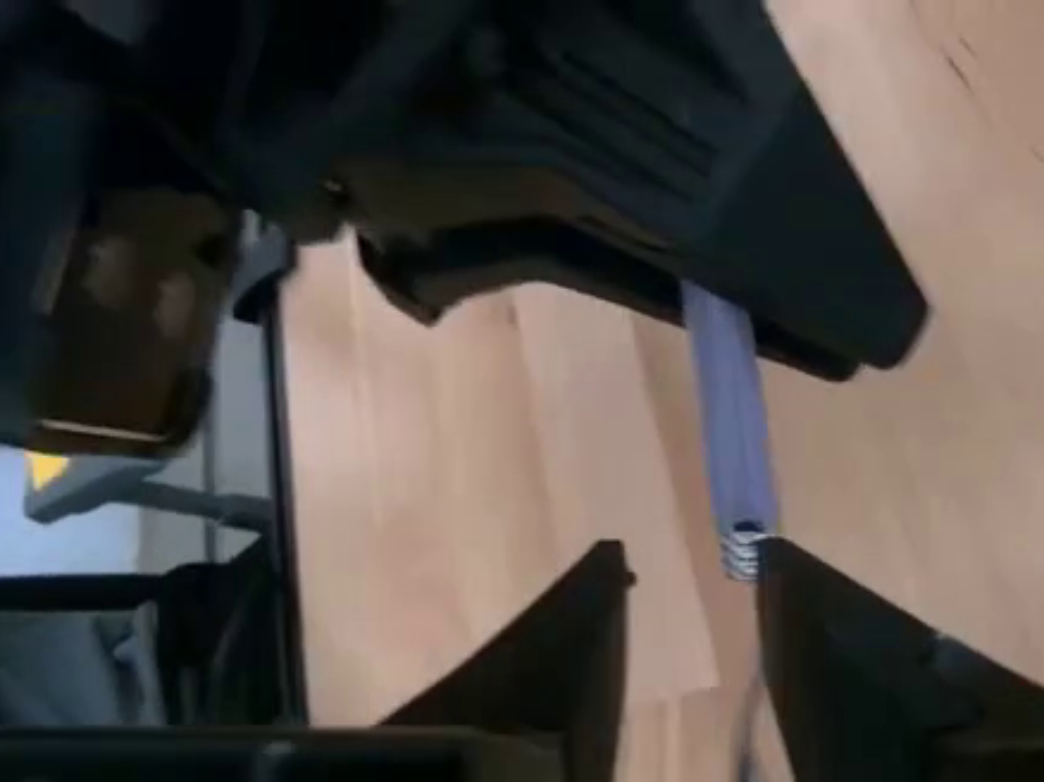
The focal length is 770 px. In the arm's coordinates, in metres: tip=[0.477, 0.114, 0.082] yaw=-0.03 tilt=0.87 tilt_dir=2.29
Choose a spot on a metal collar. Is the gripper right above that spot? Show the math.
Metal collar: at (747, 554)
Spot straight below the gripper: (913, 585)
Gap right in the picture ≈ 0.007 m, after correcting for the viewing angle (in raw pixels, the point is left of the landing spot)
Gap up in the picture ≈ 0.001 m
Picture right, in the arm's axes = (cos(yaw), sin(yaw)) = (cos(-0.03), sin(-0.03)) = (1.000, -0.030)
Picture up, in the arm's axes = (-sin(yaw), cos(yaw)) = (0.030, 1.000)
Move = gap right · picture right + gap up · picture up = 0.007 · (1.000, -0.030) + 0.001 · (0.030, 1.000) = (0.007, 0.001) m
Target = tip + move = (0.477, 0.114) + (0.007, 0.001) = (0.484, 0.115) m
Length of the move = √(0.007² + 0.001²) = 0.007 m
Lined up (within 0.02 m)? 0.007 < 0.02, so yes
